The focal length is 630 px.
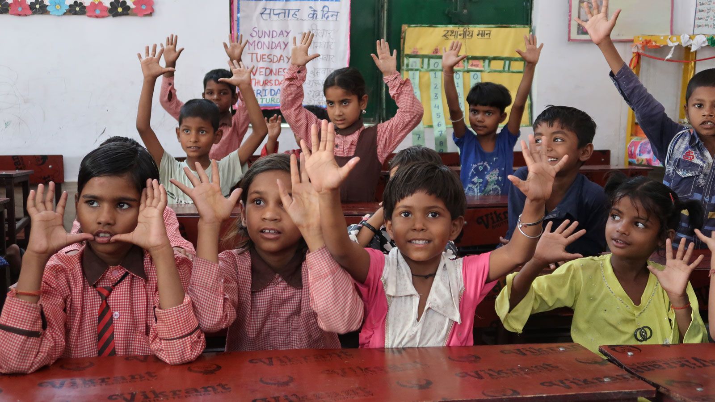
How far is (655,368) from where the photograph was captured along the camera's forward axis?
45.3 inches

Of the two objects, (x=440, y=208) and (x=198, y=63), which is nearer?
(x=440, y=208)

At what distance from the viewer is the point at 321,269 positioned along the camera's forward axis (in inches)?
52.4

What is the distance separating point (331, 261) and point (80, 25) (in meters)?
4.71

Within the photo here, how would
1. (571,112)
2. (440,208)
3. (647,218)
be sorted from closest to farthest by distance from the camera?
(440,208), (647,218), (571,112)

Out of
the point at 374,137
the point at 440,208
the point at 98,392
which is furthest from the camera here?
the point at 374,137

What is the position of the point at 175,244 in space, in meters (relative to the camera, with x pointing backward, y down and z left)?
(-1.90, 0.13, 0.55)

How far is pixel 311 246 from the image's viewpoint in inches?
53.4

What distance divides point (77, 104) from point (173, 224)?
3.72m

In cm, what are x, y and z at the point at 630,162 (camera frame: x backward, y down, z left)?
(-587, -36, -254)

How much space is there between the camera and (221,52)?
5.34 meters

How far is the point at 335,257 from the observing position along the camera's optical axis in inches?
53.8

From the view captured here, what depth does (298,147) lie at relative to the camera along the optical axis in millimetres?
5207

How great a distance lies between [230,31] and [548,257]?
4430 millimetres

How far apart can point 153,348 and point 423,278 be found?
648mm

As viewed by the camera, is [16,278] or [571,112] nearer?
[571,112]

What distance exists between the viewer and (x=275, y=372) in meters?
1.11

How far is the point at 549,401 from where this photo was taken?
3.32 ft

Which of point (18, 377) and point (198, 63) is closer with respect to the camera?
point (18, 377)

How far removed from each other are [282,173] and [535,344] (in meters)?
0.75

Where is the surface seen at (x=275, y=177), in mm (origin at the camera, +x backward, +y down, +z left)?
(-1622, -61, 211)

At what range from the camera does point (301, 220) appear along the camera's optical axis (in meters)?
1.38

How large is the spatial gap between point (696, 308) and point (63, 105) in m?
5.02
